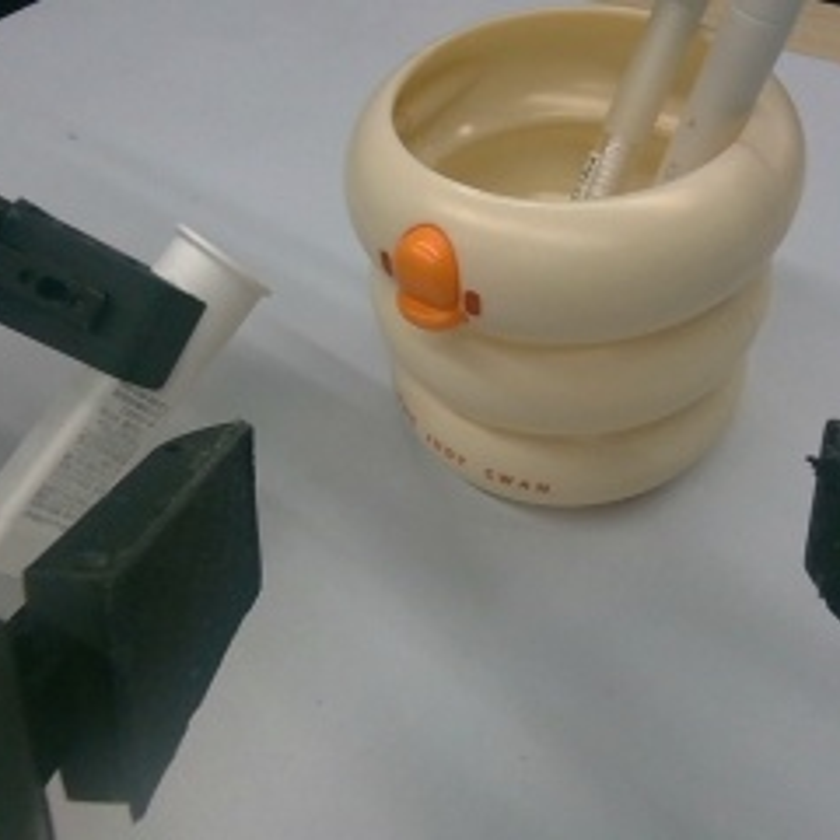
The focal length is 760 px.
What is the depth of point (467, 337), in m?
0.166
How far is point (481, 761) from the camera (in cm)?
17.5
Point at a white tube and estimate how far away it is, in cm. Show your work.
Pixel: (729, 75)
Opposite edges: (702, 76), (755, 102)
Size in pixels = sqrt((755 - 702)^2 + (102 - 76)^2) = 59 px
True size: about 1.2 cm
Distance from the camera = focal length * true size / size in pixels = 760 * 1.2 / 59 = 15.5 cm
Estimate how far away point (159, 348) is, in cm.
16.3
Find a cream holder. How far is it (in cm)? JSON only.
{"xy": [572, 309], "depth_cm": 14.6}
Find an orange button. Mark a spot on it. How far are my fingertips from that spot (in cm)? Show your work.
Where the fingertips would meet: at (523, 477), depth: about 11.2 cm
Orange button: at (425, 271), depth: about 14.8 cm
Forward = object depth - fingertip depth = 14.8 - 11.2 = 3.6 cm
Right of the fingertips: about -1.6 cm
Down from the fingertips: about -3.7 cm
Straight-line distance = sqrt(forward^2 + right^2 + down^2) = sqrt(3.6^2 + (-1.6)^2 + (-3.7)^2) = 5.4 cm
